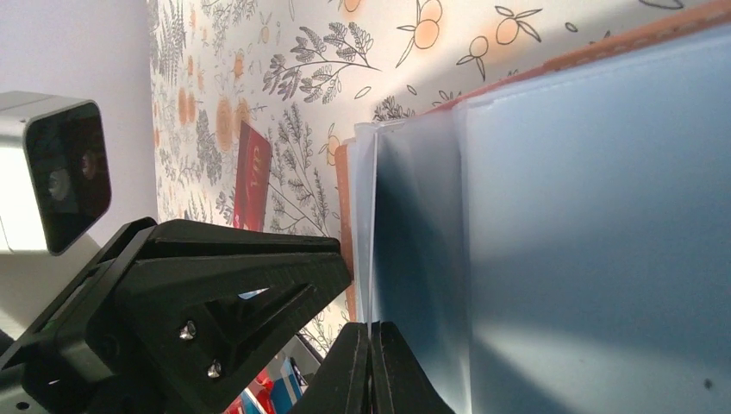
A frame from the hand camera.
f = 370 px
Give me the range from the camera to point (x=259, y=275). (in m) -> 0.138
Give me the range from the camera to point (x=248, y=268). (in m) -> 0.136
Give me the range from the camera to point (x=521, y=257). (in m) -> 0.078
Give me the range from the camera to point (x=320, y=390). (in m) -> 0.060
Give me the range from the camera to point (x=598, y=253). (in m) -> 0.065
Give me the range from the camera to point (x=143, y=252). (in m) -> 0.147
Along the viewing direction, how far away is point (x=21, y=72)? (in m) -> 0.488
